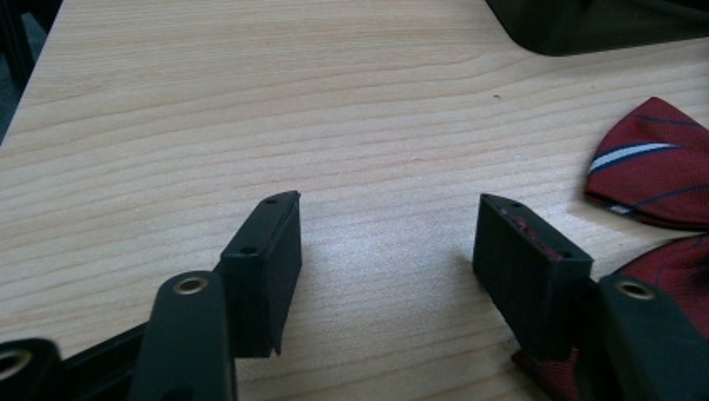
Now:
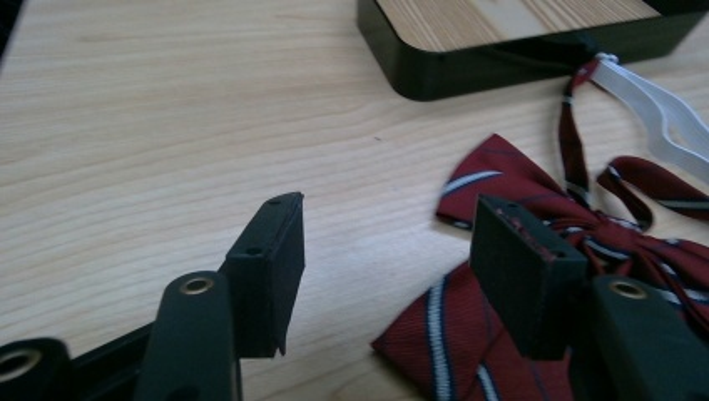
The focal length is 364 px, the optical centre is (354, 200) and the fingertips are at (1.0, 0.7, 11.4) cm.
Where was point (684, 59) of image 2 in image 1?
out of view
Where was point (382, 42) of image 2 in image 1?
out of view
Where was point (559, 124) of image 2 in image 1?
out of view
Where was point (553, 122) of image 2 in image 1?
out of view
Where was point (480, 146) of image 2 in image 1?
[634, 112]
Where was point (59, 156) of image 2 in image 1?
[123, 93]
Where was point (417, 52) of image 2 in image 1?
out of view
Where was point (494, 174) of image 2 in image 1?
[660, 147]
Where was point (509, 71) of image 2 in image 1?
[663, 23]
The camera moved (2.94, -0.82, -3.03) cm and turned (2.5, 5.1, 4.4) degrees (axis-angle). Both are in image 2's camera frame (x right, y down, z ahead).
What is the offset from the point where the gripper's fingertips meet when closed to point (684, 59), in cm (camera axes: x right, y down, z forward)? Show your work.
In image 1: out of view, so can't triangulate
Depth ≈ 22.8 cm
Right of the camera ≈ 20.8 cm
Down from the camera ≈ -9.0 cm
Offset = (right, down, depth) - fingertips = (20.8, -9.0, 22.8) - (1.0, 0.7, 11.4) = (19.8, -9.7, 11.4) cm
Between the fingers? no
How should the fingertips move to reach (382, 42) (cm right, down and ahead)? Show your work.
In image 1: out of view, so can't triangulate
Depth ≈ 19.8 cm
Right of the camera = (x - centre x) · depth / focal length = (382 - 354) · 19.8 / 364 = 1.5 cm
Down from the camera = (y - centre y) · depth / focal length = (42 - 200) · 19.8 / 364 = -8.6 cm
Offset = (right, down, depth) - fingertips = (1.5, -8.6, 19.8) - (1.0, 0.7, 11.4) = (0.5, -9.3, 8.4) cm
Between the fingers? no
